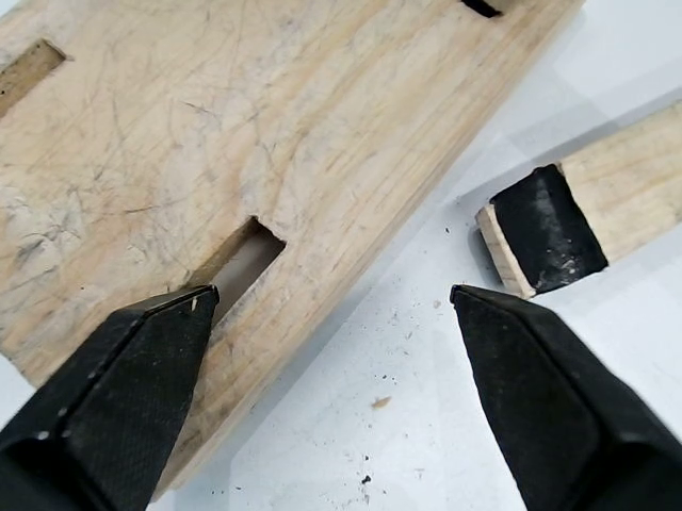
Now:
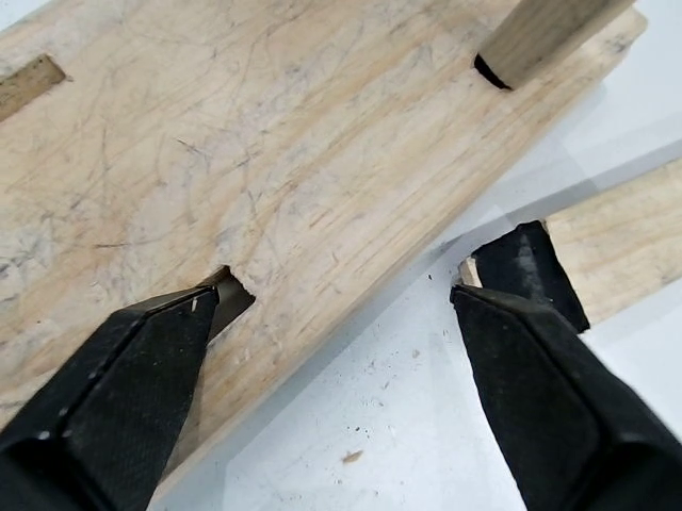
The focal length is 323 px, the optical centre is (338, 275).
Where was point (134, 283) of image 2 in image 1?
[169, 242]
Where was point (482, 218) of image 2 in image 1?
[496, 172]
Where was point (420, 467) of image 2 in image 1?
[446, 410]
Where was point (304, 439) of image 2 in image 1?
[334, 388]
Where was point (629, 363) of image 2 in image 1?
[646, 305]
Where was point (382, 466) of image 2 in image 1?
[409, 410]
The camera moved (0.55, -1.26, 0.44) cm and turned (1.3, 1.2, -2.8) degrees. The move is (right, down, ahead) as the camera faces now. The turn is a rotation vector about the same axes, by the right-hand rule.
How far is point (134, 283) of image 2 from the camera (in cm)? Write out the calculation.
Same point in image 1: (169, 242)
Lens distortion: small
Corrected for the turn = (169, 242) rotated by (-1.3, -1.2, 2.8) degrees = (162, 241)
Parallax in y = 241 - 283 = -42 px
Pixels from centre = 241 - 275 = -34 px
Depth = (focal length * move down - pixels from centre * move ahead) / parallax = (323 * (-1.26) - (-34) * 0.44) / (-42) = (-406.98 - (-14.96)) / (-42) = -392.02 / (-42) = 9.3 cm
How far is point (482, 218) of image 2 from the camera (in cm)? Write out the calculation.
Same point in image 1: (496, 172)
Lens distortion: small
Corrected for the turn = (496, 172) rotated by (-1.3, -1.2, 2.8) degrees = (491, 189)
Parallax in y = 189 - 218 = -29 px
Pixels from centre = 189 - 275 = -86 px
Depth = (focal length * move down - pixels from centre * move ahead) / parallax = (323 * (-1.26) - (-86) * 0.44) / (-29) = (-406.98 - (-37.84)) / (-29) = -369.14 / (-29) = 12.7 cm
